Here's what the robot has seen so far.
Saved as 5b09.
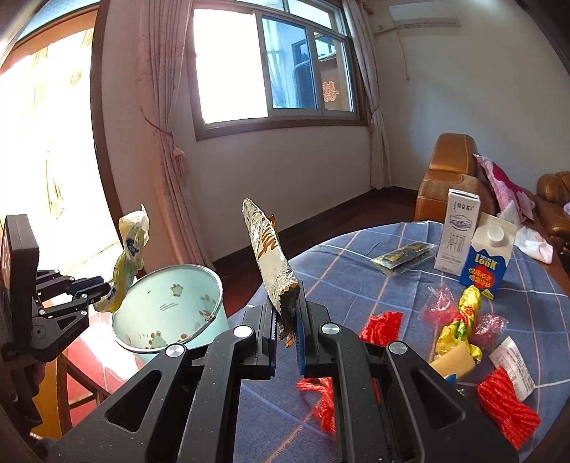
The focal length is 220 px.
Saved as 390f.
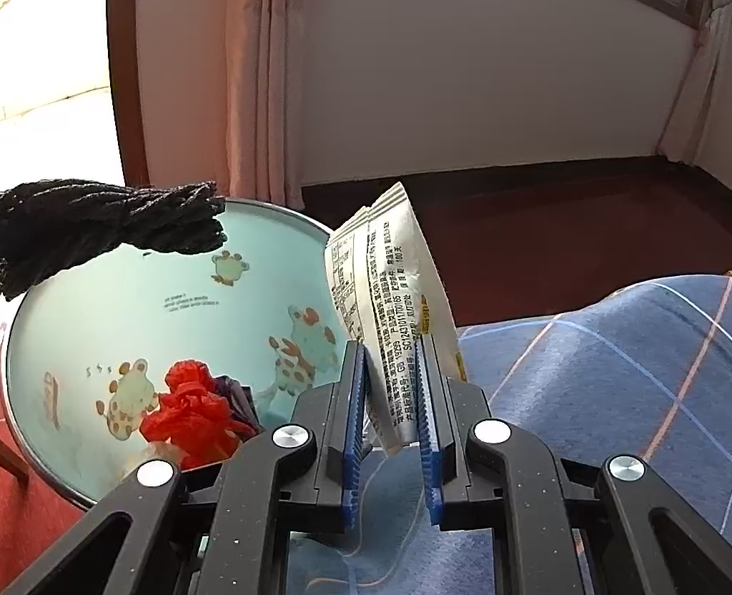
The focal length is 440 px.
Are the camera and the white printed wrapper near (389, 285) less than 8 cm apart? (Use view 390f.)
No.
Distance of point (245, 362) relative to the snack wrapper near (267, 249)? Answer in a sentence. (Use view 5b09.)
Point (245, 362) lies at a distance from the snack wrapper near (267, 249) of about 7 cm.
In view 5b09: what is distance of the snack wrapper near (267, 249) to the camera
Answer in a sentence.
The snack wrapper near (267, 249) has a depth from the camera of 12 cm.
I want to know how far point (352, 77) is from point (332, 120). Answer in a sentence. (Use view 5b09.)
A string stretched from point (352, 77) to point (332, 120) would measure 77 cm.
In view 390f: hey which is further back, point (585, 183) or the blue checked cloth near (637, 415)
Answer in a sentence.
Checking point (585, 183) against the blue checked cloth near (637, 415), the farther from the camera turns out to be point (585, 183).
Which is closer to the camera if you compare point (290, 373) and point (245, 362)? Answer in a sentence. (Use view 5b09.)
Between point (245, 362) and point (290, 373), the nearer to the camera turns out to be point (245, 362).
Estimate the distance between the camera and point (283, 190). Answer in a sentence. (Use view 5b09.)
Point (283, 190) is at a depth of 159 cm.
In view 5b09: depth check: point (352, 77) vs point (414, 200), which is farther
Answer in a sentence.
Of point (352, 77) and point (414, 200), the one with the larger depth is point (414, 200).
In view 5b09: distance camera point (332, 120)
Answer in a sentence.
The image puts point (332, 120) at a depth of 172 cm.
